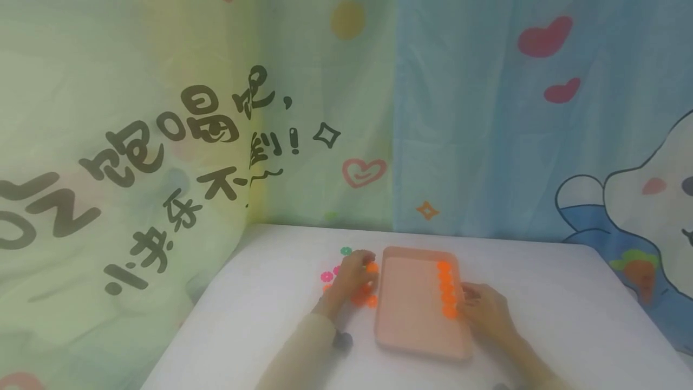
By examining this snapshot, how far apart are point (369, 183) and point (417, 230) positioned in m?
0.22

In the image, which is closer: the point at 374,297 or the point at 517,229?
the point at 374,297

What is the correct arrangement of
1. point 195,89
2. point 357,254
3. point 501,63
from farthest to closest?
point 357,254
point 195,89
point 501,63

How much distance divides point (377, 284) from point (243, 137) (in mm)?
492

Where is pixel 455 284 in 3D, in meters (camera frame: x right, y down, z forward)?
(0.284, 0.237, 0.641)

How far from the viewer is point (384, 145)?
661 millimetres

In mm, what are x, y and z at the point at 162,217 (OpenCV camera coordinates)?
(-355, 50, 545)

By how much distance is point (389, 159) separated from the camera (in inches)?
27.09

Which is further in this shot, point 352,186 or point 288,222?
point 288,222

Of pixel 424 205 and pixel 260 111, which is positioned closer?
pixel 260 111

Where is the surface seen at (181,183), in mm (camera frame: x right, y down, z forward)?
(-342, -30, 586)

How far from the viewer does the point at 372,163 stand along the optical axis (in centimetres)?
70.2

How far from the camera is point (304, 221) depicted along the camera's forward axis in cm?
89.6

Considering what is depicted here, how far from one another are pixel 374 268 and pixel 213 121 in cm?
52.0

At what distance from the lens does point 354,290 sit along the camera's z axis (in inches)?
22.91

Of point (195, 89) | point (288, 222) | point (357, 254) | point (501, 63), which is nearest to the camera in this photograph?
point (501, 63)

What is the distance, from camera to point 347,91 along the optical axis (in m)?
0.59

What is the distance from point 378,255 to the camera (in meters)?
0.70

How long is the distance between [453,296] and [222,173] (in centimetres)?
62.7

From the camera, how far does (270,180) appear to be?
78.8cm

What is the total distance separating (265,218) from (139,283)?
43.9 cm

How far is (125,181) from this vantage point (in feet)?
1.49

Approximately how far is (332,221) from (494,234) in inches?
19.19
